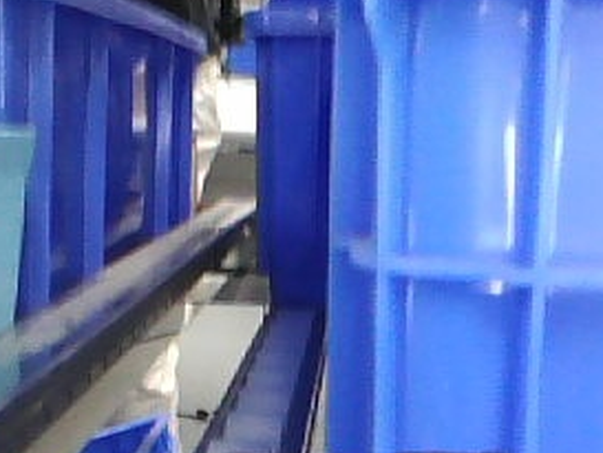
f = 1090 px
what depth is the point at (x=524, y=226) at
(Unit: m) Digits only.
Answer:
0.206
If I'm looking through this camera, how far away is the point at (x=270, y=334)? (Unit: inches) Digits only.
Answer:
25.4
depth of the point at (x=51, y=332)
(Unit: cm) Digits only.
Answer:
47.2
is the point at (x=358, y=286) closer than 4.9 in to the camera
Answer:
nope
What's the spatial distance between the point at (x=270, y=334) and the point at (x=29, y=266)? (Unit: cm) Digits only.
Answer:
18.6
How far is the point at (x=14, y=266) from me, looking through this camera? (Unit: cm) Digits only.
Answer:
47.4
